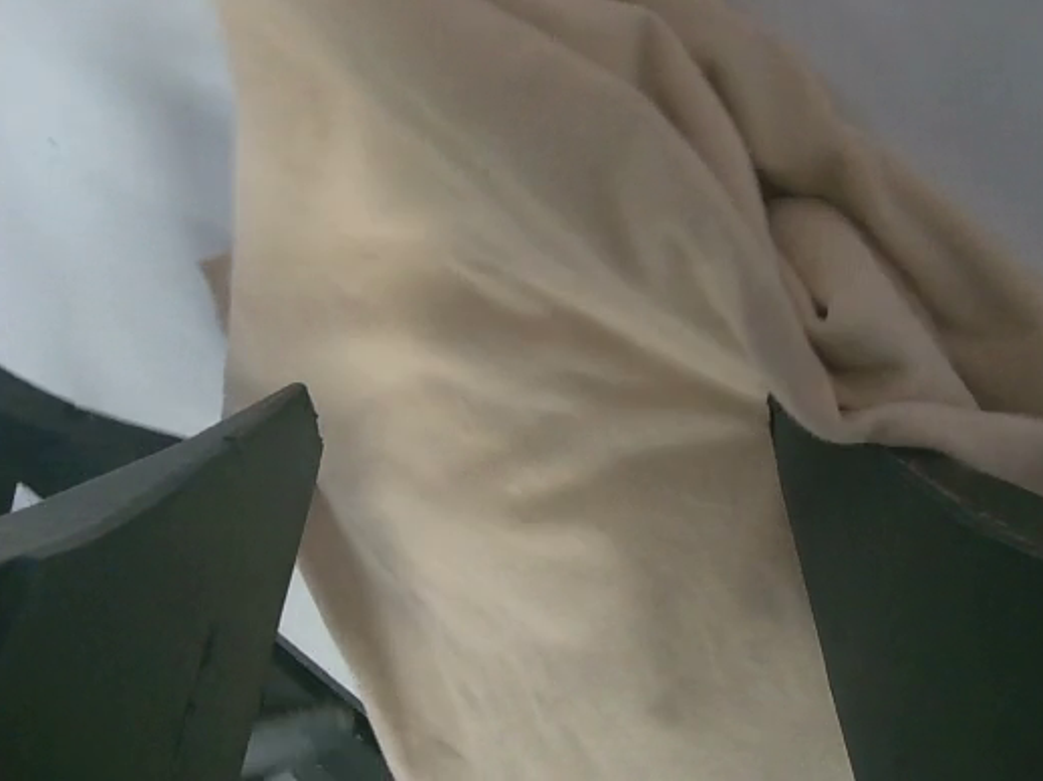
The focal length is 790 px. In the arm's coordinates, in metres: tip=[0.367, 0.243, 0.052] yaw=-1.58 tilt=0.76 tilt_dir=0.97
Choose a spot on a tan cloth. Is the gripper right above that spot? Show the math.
Tan cloth: pixel (520, 266)
Going straight down, the gripper lands at: (606, 359)
Error right in the picture: about -0.021 m
Error up in the picture: about 0.017 m
Picture right, in the arm's axes = (cos(yaw), sin(yaw)) = (cos(-1.58), sin(-1.58)) = (-0.009, -1.000)
Picture up, in the arm's axes = (-sin(yaw), cos(yaw)) = (1.000, -0.009)
Move = error right * picture right + error up * picture up = -0.021 * (-0.009, -1.000) + 0.017 * (1.000, -0.009) = (0.017, 0.021) m
Target = tip + move = (0.367, 0.243) + (0.017, 0.021) = (0.384, 0.264) m
Distance to move = sqrt(0.017^2 + 0.021^2) = 0.027 m
Lined up (within 0.02 m)? 0.027 >= 0.02, so no
